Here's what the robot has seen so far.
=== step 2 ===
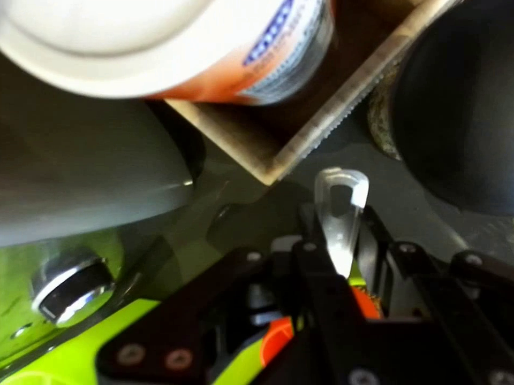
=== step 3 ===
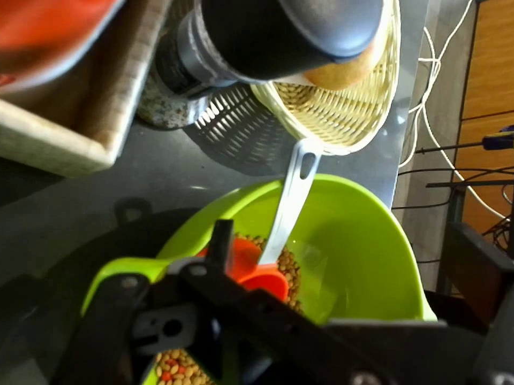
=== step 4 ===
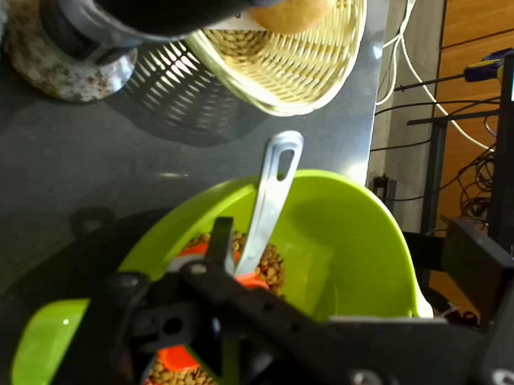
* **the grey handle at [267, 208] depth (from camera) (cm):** 17
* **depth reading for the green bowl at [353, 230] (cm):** 23
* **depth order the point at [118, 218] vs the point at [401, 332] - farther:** point at [118, 218]
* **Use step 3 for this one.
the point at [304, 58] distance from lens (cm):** 13
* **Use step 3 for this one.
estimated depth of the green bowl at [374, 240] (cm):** 26
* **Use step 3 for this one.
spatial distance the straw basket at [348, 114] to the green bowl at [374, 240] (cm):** 10
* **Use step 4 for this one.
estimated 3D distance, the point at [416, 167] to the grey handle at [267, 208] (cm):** 193
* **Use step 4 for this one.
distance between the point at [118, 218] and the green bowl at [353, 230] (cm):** 13
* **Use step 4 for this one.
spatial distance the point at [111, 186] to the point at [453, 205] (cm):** 180
